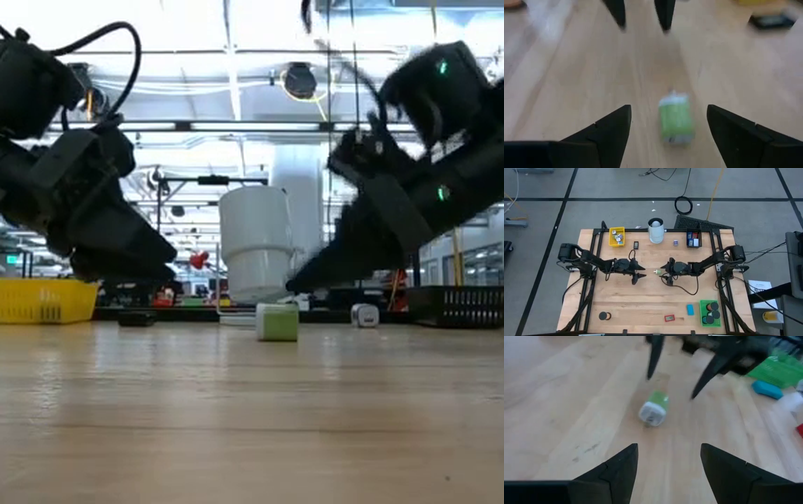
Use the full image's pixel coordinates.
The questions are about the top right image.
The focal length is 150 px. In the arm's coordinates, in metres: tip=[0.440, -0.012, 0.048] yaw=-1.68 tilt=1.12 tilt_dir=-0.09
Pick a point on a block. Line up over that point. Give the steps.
Block: pixel (676, 121)
Spot straight below the gripper: (667, 129)
Gap right in the image ≈ 0.007 m
Gap up in the image ≈ 0.006 m
Image right, in the arm's axes = (cos(yaw), sin(yaw)) = (cos(-1.68), sin(-1.68)) = (-0.109, -0.994)
Image up, in the arm's axes = (-sin(yaw), cos(yaw)) = (0.994, -0.109)
Move = gap right · image right + gap up · image up = 0.007 · (-0.109, -0.994) + 0.006 · (0.994, -0.109) = (0.005, -0.008) m
Target = tip + move = (0.440, -0.012) + (0.005, -0.008) = (0.445, -0.020) m
Length of the move = √(0.005² + (-0.008)²) = 0.009 m
Already lined up (within 0.02 m)? 0.009 < 0.02, so yes
